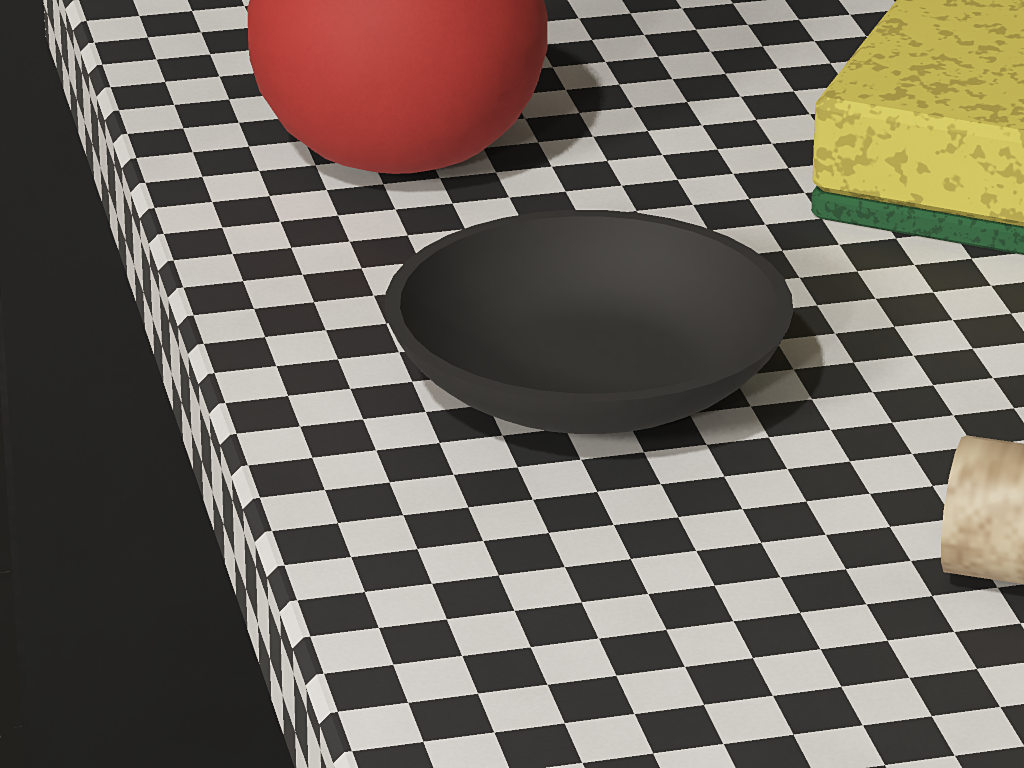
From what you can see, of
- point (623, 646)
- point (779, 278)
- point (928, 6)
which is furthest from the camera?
point (928, 6)

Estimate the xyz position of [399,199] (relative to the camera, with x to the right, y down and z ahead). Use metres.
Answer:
(-0.024, -0.039, 0.893)

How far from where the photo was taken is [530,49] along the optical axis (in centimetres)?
88.5

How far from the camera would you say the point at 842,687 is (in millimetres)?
729

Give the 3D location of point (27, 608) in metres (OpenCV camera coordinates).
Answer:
(-0.134, 0.062, 1.169)

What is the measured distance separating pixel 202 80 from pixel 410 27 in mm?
92

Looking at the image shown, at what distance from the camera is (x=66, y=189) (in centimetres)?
111.0

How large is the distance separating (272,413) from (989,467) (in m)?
0.147

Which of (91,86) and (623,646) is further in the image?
(91,86)

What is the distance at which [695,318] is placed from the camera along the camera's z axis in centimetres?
83.4

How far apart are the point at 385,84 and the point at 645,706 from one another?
0.193 metres

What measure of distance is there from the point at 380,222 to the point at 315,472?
10.4 cm

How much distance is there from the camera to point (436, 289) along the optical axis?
2.725 feet

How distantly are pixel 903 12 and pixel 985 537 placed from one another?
0.197 m

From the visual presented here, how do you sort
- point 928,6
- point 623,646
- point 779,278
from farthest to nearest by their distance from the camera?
1. point 928,6
2. point 779,278
3. point 623,646

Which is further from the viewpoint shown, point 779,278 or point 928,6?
point 928,6

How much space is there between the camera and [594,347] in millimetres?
828

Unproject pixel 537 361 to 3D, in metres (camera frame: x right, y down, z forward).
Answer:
(0.005, -0.004, 0.823)

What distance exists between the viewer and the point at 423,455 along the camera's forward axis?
799mm

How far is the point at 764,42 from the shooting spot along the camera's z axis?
3.160 ft

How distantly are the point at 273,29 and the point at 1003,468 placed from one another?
210 millimetres

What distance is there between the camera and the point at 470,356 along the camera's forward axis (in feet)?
2.703
